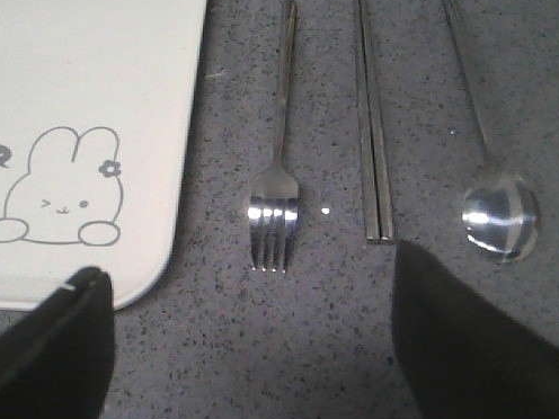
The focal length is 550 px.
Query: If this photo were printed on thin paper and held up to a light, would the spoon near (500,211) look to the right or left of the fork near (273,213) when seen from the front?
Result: right
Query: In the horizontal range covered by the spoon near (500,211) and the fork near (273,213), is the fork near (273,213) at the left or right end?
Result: left
